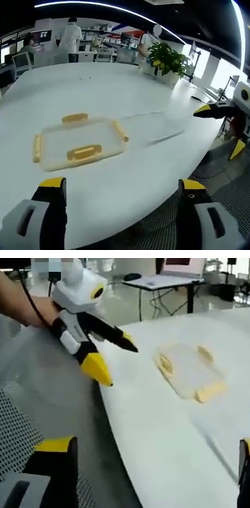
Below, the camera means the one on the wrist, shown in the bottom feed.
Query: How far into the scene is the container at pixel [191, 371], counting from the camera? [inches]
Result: 13.6 inches or so.
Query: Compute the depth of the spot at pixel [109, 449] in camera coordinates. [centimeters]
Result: It's about 24.3 centimeters away.
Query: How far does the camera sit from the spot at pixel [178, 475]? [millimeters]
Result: I'd estimate 186 millimeters.
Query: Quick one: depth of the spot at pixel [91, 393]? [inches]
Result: Approximately 13.3 inches.
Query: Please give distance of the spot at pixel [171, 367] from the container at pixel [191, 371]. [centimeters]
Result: Looks like 5.8 centimeters.
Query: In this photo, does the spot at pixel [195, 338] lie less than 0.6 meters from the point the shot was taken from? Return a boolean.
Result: True
